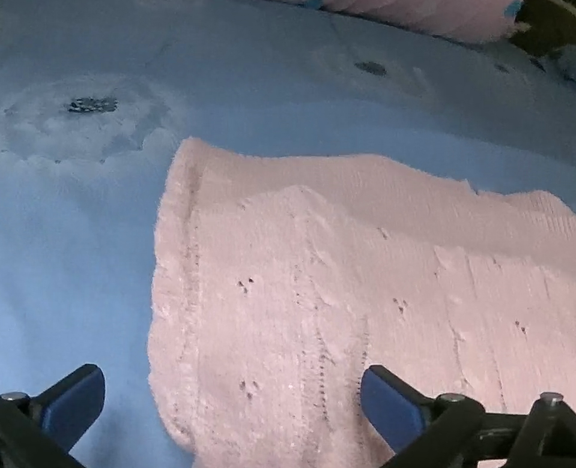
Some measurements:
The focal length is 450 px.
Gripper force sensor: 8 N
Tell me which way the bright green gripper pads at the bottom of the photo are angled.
The gripper pads are blue rather than bright green, and they tilt inward toward each other at the top.
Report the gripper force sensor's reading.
The gripper force sensor reads 8 N.
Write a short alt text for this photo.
A robot gripper is positioned over a pale pink knitted fabric item lying on a blue surface.
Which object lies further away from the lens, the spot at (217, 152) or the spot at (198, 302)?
The spot at (217, 152)
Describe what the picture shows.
A light pink textured knit cloth with small holes in its pattern lies on a blue surface with a few dark marks, with gripper fingers at the bottom and part of another pink item at the top edge.
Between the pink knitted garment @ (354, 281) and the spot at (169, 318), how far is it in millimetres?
About 85 mm
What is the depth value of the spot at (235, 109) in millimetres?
About 380 mm
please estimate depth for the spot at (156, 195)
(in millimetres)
About 276 mm
